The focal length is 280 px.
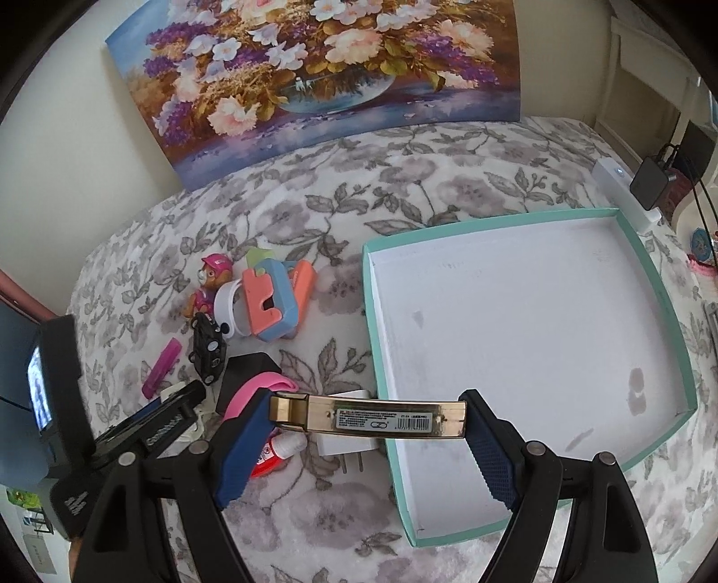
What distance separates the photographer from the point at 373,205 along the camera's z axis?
0.923ft

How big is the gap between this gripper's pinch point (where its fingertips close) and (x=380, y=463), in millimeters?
89

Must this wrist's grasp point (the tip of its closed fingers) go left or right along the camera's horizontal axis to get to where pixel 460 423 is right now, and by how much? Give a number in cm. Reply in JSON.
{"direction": "right", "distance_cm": 3.7}

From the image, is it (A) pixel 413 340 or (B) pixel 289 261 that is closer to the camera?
(A) pixel 413 340

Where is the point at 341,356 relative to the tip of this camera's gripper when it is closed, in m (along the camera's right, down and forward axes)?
(-0.019, -0.003, 0.092)

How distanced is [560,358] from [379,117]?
0.385m

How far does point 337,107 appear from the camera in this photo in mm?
315

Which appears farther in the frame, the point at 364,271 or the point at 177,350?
the point at 177,350

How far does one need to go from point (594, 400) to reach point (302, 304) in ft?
0.864

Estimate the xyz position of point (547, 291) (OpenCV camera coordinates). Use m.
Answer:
(0.161, -0.021, 0.202)

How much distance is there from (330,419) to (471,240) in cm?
19.9

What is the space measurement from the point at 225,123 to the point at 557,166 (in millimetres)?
488

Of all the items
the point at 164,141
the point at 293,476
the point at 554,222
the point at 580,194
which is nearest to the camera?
the point at 293,476

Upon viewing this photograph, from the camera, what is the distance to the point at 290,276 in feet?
0.783

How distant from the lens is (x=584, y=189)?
239 mm

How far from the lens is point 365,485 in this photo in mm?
176

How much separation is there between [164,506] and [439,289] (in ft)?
1.205

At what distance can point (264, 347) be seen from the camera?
9.38 inches

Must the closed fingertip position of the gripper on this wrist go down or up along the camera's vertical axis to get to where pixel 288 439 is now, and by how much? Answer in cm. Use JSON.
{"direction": "down", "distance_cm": 5.7}

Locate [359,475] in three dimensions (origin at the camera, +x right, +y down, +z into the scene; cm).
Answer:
(-0.3, 11.8, 18.0)

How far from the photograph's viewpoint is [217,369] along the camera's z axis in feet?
0.732

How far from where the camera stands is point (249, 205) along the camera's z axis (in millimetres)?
329

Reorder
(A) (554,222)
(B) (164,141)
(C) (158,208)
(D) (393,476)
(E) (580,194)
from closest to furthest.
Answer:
(D) (393,476) < (A) (554,222) < (E) (580,194) < (B) (164,141) < (C) (158,208)

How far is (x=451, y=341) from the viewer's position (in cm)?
20.5

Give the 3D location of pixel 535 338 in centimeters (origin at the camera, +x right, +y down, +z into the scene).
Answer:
(13.7, 1.9, 19.0)

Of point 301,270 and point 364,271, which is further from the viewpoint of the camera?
point 301,270

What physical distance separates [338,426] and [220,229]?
1.089ft
